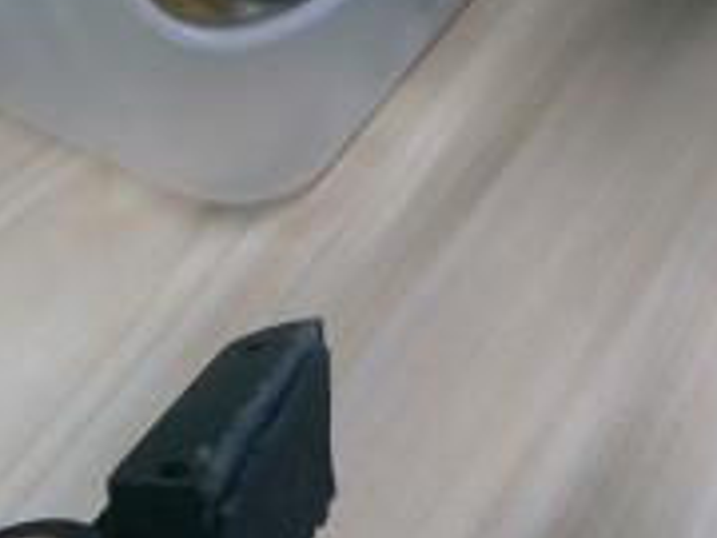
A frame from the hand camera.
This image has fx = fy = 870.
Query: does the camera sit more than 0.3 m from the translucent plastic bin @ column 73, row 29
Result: No.
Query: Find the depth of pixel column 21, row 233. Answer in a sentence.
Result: That's 0.184 m.
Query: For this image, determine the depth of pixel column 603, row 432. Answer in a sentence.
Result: The depth is 0.153 m.
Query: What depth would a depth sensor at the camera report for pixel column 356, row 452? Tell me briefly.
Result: 0.153 m.
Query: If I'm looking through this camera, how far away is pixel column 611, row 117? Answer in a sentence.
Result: Its depth is about 0.199 m.
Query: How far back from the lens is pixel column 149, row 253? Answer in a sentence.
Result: I'd say 0.180 m.
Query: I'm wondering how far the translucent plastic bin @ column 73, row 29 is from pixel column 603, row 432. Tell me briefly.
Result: About 0.112 m, straight-line.
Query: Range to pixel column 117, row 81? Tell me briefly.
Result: 0.159 m from the camera.
